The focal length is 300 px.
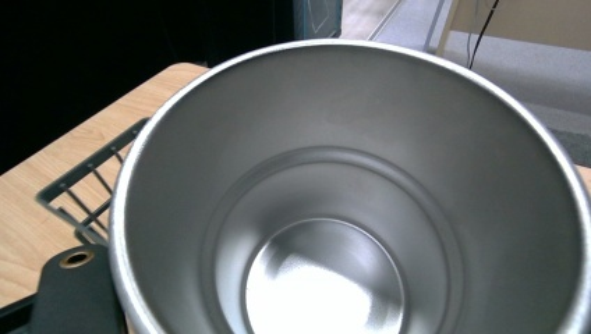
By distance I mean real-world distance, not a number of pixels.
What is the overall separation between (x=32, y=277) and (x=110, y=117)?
0.22 metres

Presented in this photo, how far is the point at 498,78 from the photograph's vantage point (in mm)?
1552

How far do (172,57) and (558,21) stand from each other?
1.46 m

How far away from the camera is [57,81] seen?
2.895 feet

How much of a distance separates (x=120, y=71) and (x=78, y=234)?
1.01m

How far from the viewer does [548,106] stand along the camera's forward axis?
4.540ft

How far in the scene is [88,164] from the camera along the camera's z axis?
0.666 ft

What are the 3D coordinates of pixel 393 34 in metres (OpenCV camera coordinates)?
(0.631, -0.848, 1.927)

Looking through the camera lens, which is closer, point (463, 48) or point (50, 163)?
point (50, 163)

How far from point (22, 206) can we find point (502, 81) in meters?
1.88

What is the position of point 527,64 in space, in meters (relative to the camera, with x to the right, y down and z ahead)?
(1.266, -0.556, 1.636)

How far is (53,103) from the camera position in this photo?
35.12 inches

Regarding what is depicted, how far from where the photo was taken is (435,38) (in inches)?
71.78

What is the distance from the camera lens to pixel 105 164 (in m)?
0.34

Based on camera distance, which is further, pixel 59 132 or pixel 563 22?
pixel 563 22

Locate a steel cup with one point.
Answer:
[349,202]

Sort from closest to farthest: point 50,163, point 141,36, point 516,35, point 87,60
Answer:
point 50,163, point 87,60, point 141,36, point 516,35

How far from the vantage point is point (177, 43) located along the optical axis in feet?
4.00
